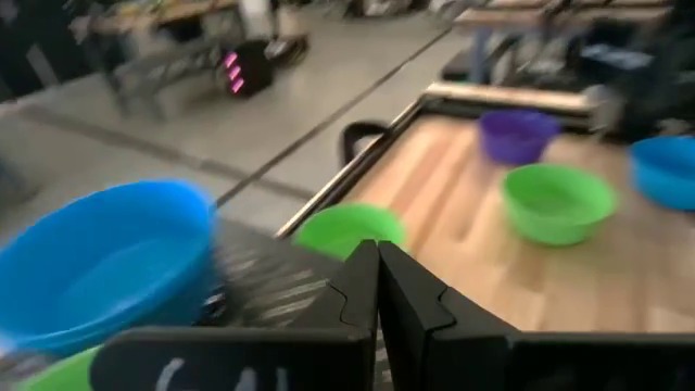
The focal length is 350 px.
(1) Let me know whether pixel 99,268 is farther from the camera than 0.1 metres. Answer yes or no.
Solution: yes
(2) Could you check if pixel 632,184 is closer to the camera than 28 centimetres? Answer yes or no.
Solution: no
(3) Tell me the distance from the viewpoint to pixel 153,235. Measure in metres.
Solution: 0.253 metres
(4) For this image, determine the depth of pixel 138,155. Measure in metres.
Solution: 2.828 metres
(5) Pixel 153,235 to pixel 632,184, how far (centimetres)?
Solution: 59.2 centimetres
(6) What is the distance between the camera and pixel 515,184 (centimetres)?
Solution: 46.8 centimetres
